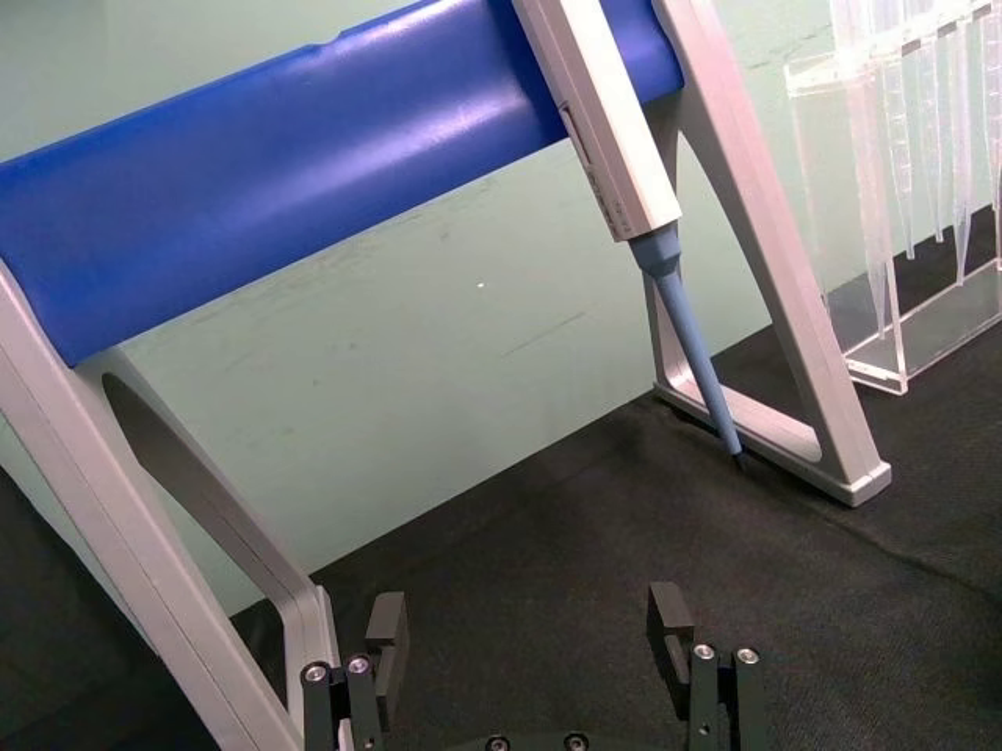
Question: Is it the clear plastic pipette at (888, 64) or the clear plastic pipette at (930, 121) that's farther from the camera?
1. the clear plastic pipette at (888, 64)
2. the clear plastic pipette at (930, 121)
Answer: 2

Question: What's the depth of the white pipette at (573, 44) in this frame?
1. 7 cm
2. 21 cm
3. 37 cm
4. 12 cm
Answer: 2

